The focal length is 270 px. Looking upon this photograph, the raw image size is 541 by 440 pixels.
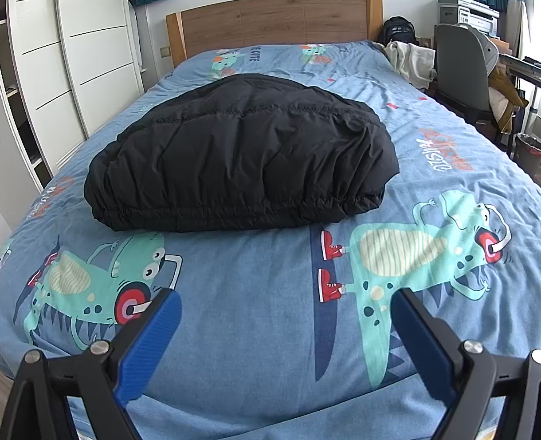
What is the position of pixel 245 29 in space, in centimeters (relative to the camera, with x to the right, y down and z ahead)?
(-18.7, -129.1, 152.8)

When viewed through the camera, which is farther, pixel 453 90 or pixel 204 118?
pixel 453 90

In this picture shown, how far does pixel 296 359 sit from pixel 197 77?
1514 mm

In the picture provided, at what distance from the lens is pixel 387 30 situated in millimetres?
1346

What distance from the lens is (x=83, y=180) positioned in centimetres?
63.4

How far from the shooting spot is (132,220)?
38.8 cm

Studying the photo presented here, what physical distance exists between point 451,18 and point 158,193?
203.6 cm

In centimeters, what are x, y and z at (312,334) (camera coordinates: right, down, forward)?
(4.5, 12.6, 27.9)

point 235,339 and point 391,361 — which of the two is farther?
point 235,339

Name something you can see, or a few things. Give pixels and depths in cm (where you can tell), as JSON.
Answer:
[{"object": "grey chair", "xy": [462, 73], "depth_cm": 98.4}, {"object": "bin", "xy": [530, 153]}]

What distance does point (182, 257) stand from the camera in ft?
1.242

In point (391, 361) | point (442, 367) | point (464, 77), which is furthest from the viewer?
point (464, 77)

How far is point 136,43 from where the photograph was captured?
5.135 ft

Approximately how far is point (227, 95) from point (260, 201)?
0.217m

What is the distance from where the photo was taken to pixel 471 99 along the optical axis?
1002 millimetres

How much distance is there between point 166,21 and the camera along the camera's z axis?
148.2 centimetres

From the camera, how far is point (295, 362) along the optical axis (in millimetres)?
261

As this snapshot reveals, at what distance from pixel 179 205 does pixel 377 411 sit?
350 mm
